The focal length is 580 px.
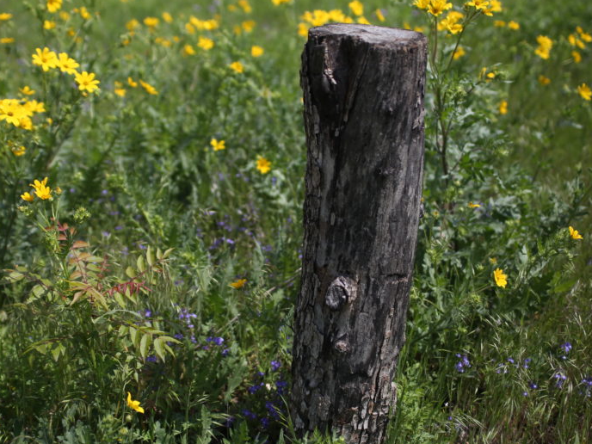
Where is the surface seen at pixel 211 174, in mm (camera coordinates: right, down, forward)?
(-486, -273, 3257)

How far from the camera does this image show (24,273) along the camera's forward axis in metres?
2.01

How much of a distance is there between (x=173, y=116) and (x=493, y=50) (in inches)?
131

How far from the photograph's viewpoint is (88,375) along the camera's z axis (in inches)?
77.8

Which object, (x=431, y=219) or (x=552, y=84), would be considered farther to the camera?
(x=552, y=84)

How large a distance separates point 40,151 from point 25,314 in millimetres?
1101

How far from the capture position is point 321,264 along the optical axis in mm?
1684

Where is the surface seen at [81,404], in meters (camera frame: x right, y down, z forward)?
(-0.76, 0.65, 2.01)

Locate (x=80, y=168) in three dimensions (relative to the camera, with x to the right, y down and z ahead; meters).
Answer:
(-1.22, -0.30, 3.17)

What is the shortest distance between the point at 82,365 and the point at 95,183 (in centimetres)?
126

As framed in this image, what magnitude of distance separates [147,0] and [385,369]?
6.85 meters

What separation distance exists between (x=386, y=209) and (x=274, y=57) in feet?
11.6

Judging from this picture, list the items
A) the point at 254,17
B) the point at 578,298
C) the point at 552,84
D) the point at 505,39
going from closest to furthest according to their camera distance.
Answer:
the point at 578,298 < the point at 552,84 < the point at 505,39 < the point at 254,17

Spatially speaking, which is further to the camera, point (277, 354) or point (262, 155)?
point (262, 155)

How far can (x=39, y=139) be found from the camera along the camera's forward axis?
2242 millimetres

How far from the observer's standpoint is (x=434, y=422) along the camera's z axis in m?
2.12

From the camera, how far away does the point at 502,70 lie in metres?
2.41

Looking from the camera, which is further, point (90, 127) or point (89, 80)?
point (90, 127)

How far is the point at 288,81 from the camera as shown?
4445 millimetres

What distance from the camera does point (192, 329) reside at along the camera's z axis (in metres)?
2.09

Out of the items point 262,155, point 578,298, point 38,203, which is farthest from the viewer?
point 262,155

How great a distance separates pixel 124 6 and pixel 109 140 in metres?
4.75

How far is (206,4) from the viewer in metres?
7.28
